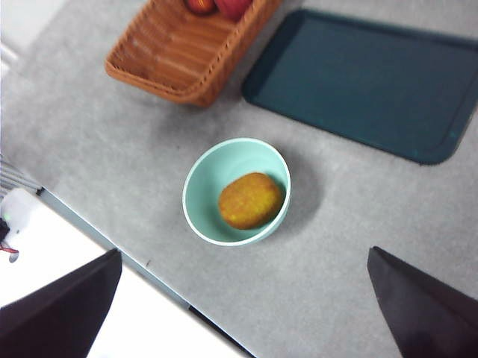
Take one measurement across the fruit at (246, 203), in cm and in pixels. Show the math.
Physical span: about 6.6 cm
Endpoints: (224, 219), (276, 184)
Span in the image = sqrt((276 - 224)^2 + (219 - 184)^2) = 63 px
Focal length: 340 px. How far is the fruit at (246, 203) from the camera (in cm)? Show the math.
Distance from the camera = focal length * physical span / span in the image = 340 * 6.6 / 63 = 35.6 cm
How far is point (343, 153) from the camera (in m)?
0.385
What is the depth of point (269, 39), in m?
0.489
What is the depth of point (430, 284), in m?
0.092
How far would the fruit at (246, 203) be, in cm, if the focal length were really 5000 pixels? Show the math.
Distance from the camera = focal length * physical span / span in the image = 5000 * 6.6 / 63 = 523.8 cm
